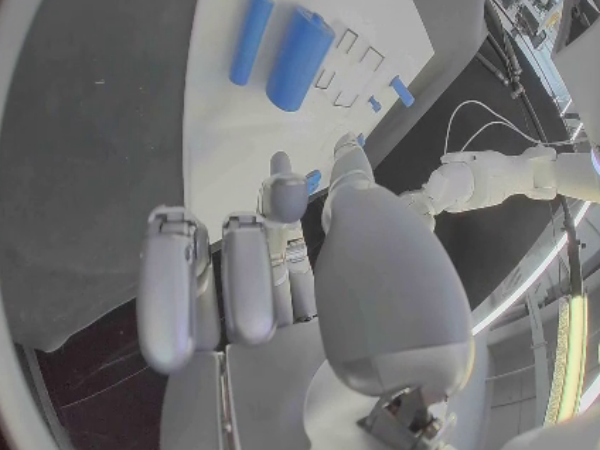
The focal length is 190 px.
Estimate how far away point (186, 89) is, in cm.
10.2
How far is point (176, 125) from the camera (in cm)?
11.8
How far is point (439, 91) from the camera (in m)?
0.536
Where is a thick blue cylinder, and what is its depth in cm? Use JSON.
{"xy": [309, 38], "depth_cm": 10.8}
